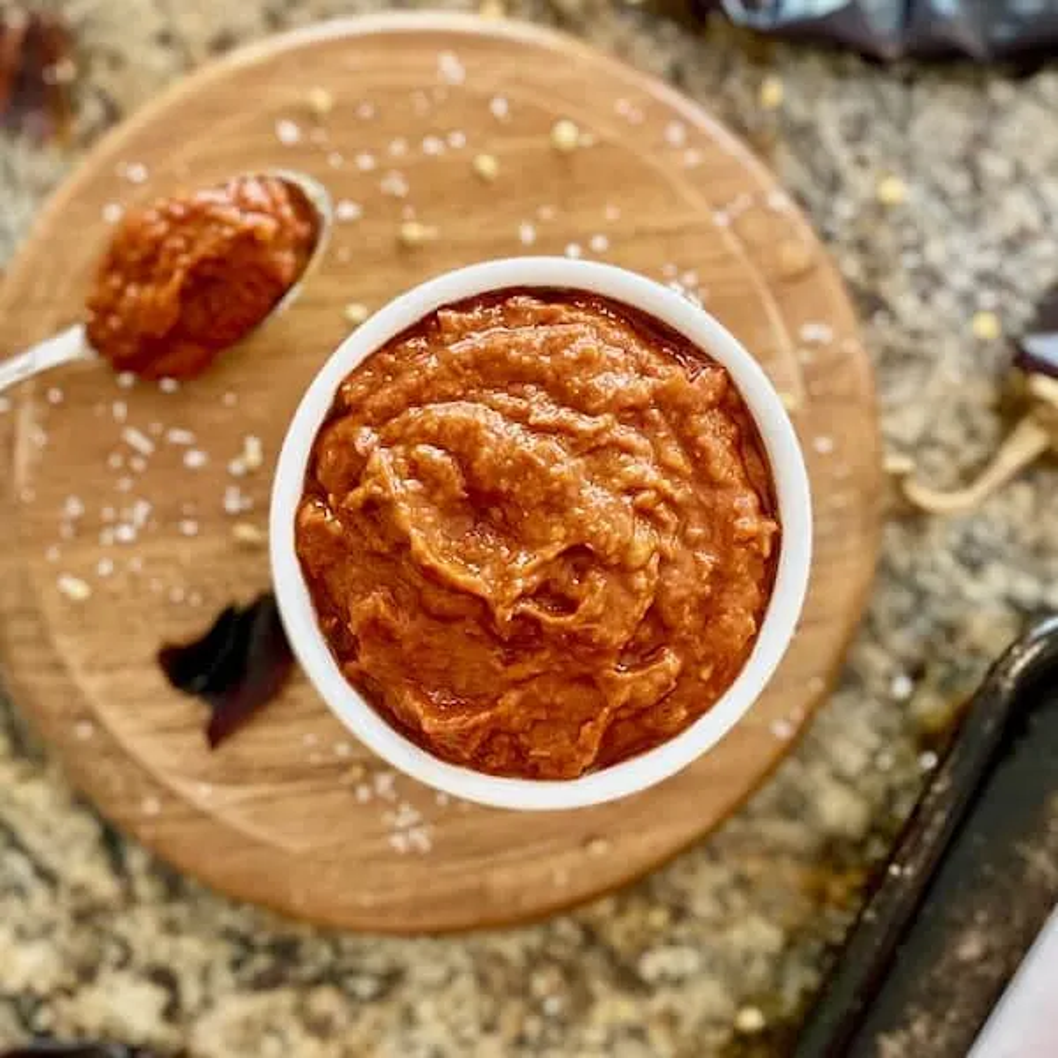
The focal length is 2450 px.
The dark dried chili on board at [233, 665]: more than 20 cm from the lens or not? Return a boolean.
True
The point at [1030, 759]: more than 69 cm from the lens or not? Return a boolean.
False
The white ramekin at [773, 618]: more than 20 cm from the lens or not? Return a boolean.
True
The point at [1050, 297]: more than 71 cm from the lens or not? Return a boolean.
False
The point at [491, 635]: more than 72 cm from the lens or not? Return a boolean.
False
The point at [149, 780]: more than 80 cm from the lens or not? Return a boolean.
False
